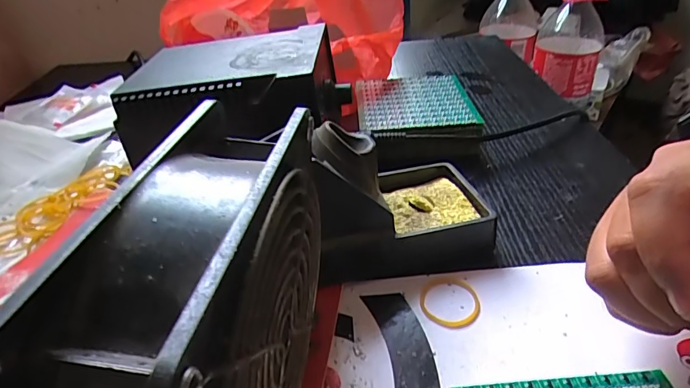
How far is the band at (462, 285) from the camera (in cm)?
23.7
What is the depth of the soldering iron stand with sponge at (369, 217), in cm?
26.3
